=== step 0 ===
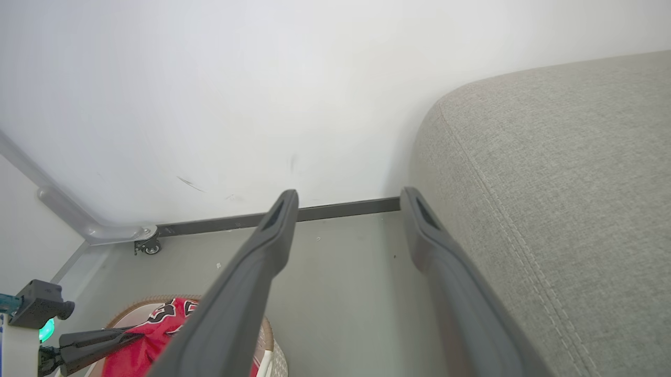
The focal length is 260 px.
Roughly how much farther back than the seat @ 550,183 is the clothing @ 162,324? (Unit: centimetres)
About 14.4 centimetres.
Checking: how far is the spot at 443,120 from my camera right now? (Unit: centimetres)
About 30.8 centimetres.
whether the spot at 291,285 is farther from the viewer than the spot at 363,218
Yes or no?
No.
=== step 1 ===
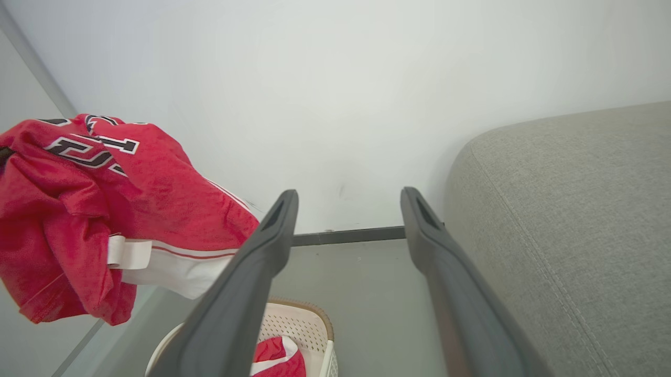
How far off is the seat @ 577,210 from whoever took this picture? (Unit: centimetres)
About 23.8 centimetres.
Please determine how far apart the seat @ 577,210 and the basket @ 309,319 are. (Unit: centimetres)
About 40.9 centimetres.
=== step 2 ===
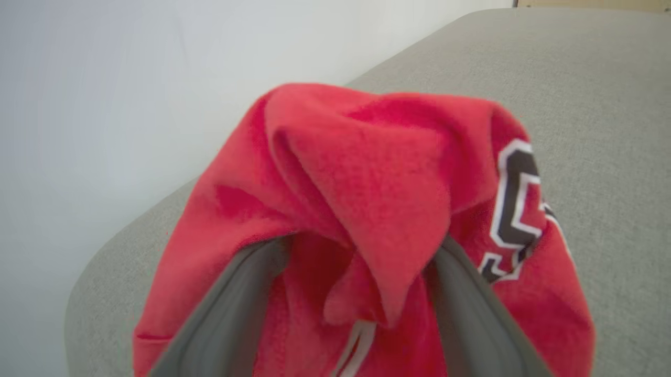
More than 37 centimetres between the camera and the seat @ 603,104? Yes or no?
No.
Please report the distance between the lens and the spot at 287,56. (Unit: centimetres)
About 37.7 centimetres.
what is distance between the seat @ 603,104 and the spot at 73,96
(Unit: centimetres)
About 52.3 centimetres.
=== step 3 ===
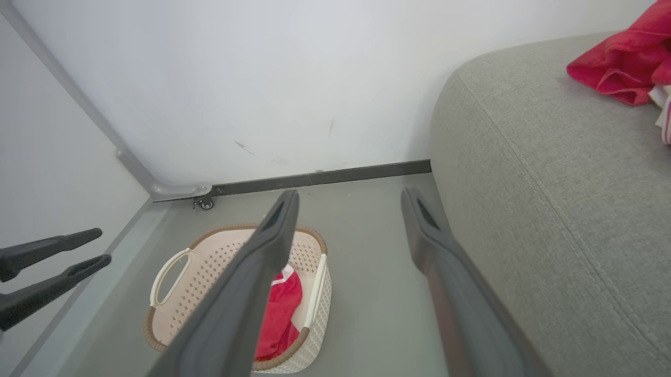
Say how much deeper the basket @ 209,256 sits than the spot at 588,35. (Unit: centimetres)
About 18.0 centimetres.
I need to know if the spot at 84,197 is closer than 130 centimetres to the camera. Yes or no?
Yes.
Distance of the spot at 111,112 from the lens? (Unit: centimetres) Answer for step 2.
About 27.3 centimetres.
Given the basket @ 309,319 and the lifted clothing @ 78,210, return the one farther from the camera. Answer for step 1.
The basket.
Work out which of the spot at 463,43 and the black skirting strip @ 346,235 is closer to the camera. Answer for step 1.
The spot at 463,43.
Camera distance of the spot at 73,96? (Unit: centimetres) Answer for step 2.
About 24.4 centimetres.
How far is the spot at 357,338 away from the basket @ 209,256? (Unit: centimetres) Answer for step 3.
About 33.3 centimetres.
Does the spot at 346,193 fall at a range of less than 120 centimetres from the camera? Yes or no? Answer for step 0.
Yes.
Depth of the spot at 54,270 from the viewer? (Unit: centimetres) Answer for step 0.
About 56.6 centimetres.
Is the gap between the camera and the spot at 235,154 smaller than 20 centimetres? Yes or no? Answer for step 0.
No.
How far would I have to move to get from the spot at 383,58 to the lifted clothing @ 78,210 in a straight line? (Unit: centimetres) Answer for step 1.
About 45.1 centimetres.
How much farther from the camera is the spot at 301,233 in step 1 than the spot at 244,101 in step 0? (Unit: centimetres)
30.2 centimetres.
